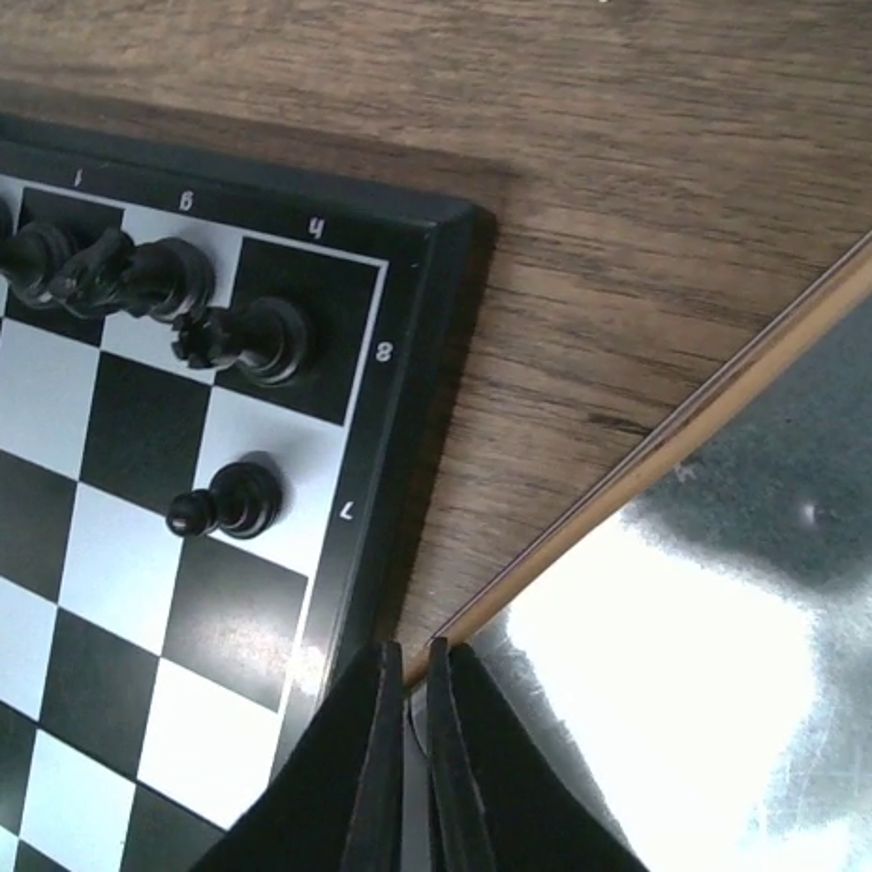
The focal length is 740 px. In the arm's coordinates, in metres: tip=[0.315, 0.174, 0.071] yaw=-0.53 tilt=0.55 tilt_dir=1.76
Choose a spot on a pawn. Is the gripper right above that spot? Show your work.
Pawn: at (241, 504)
Spot straight below the gripper: (511, 592)
Offset right in the image ≈ -0.050 m
Offset up in the image ≈ 0.017 m
Image right, in the arm's axes = (cos(yaw), sin(yaw)) = (cos(-0.53), sin(-0.53)) = (0.863, -0.506)
Image up, in the arm's axes = (-sin(yaw), cos(yaw)) = (0.506, 0.863)
Move = offset right × image right + offset up × image up = -0.050 × (0.863, -0.506) + 0.017 × (0.506, 0.863) = (-0.035, 0.040) m
Target = tip + move = (0.315, 0.174) + (-0.035, 0.040) = (0.280, 0.214) m
Distance to move = √((-0.035)² + 0.040²) = 0.053 m
Lined up (within 0.02 m)? 0.053 ≥ 0.02, so no
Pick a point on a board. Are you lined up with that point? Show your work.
Board: at (53, 683)
Spot straight below the gripper: (511, 592)
Offset right in the image ≈ -0.112 m
Offset up in the image ≈ -0.032 m
Image right, in the arm's axes = (cos(yaw), sin(yaw)) = (cos(-0.53), sin(-0.53)) = (0.863, -0.506)
Image up, in the arm's axes = (-sin(yaw), cos(yaw)) = (0.506, 0.863)
Move = offset right × image right + offset up × image up = -0.112 × (0.863, -0.506) + (-0.032) × (0.506, 0.863) = (-0.113, 0.029) m
Target = tip + move = (0.315, 0.174) + (-0.113, 0.029) = (0.202, 0.203) m
Distance to move = √((-0.113)² + 0.029²) = 0.117 m
Lined up (within 0.02 m)? 0.117 ≥ 0.02, so no
